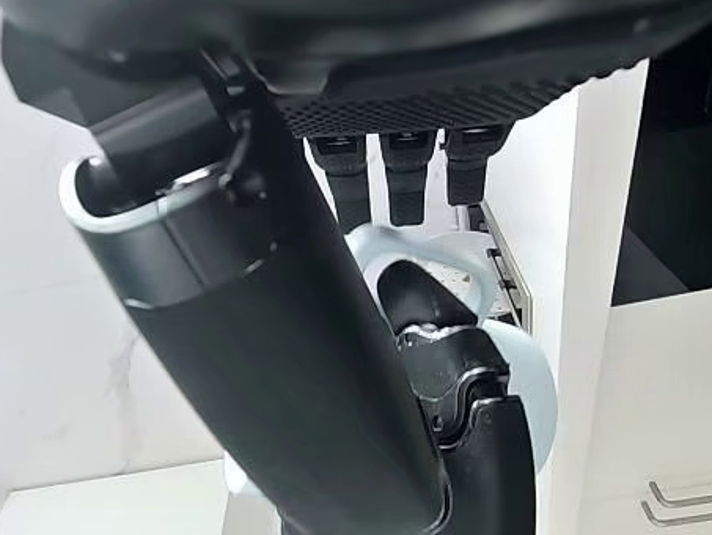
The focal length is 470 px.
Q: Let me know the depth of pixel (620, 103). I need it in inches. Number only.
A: 11.9
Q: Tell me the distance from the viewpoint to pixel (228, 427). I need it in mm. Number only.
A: 80
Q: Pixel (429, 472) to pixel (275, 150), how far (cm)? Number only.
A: 7.1
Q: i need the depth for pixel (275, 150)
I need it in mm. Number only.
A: 69
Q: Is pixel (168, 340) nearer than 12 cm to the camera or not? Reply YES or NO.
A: YES
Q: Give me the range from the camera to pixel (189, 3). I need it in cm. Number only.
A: 5.0
